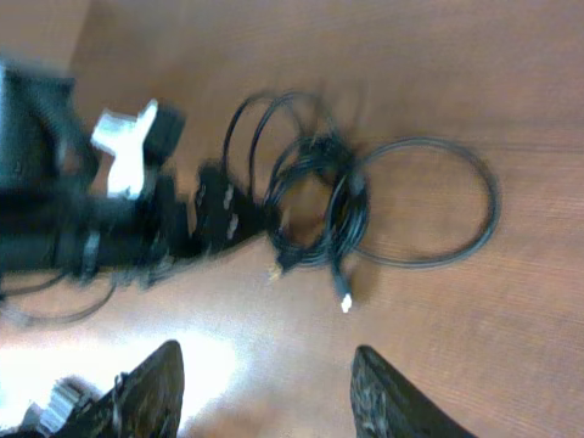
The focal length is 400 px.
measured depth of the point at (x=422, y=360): 30.6 cm
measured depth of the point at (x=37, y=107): 19.3 cm
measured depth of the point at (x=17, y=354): 64.8 cm
